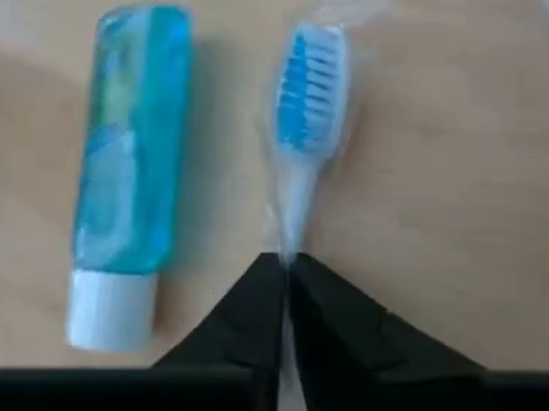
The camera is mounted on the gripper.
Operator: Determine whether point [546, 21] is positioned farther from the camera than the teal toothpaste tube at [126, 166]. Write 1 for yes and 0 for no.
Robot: 0
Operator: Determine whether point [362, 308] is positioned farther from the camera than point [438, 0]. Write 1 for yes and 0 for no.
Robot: 0
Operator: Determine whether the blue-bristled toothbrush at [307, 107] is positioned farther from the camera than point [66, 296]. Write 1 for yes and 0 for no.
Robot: 0
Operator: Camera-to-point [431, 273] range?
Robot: about 105 mm
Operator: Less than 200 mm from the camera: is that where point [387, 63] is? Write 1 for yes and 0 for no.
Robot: 1
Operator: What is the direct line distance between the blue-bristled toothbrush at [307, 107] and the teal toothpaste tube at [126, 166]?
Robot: about 50 mm
